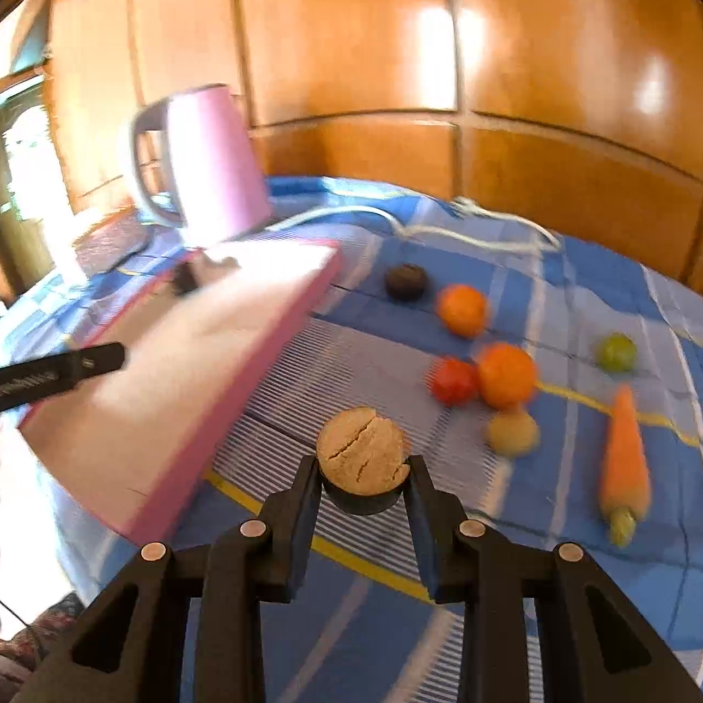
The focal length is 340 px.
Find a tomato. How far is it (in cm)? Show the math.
Location: (452, 380)
Opposite edges: (427, 386), (477, 377)
Span in pixels = sqrt((477 - 427)^2 + (386 - 377)^2) = 51 px
Physical span: about 3.0 cm
Depth = focal length * physical span / span in pixels = 340 * 3.0 / 51 = 20.0 cm
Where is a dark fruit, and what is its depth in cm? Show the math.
Location: (405, 281)
Opposite edges: (384, 283), (429, 283)
Span in pixels = 429 - 384 = 45 px
Physical span: about 3.9 cm
Depth = focal length * physical span / span in pixels = 340 * 3.9 / 45 = 29.5 cm
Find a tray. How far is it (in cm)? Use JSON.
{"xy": [259, 376], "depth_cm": 21.0}
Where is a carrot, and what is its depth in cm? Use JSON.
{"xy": [623, 458], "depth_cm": 13.9}
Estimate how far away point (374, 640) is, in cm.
10.8
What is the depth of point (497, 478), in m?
0.162
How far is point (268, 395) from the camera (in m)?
0.212
